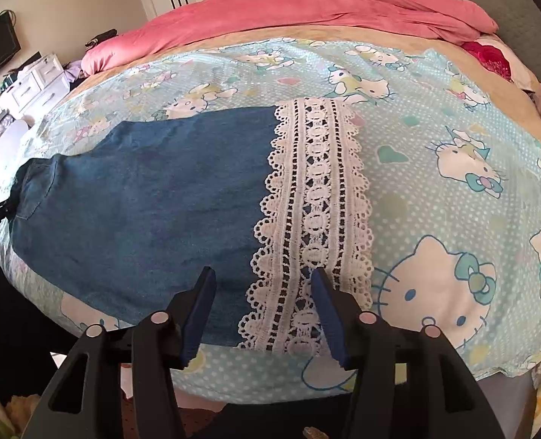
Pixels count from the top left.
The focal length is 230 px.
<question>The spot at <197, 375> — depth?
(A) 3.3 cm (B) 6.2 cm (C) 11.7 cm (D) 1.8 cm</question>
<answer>C</answer>
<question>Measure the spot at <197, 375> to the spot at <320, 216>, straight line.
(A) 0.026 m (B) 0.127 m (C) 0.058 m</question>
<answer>B</answer>
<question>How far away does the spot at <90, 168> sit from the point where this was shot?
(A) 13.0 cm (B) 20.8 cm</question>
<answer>B</answer>
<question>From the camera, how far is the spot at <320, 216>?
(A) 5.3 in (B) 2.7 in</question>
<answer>A</answer>
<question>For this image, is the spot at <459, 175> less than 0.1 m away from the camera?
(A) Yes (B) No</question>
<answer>B</answer>
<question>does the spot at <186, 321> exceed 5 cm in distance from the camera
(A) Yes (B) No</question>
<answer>A</answer>
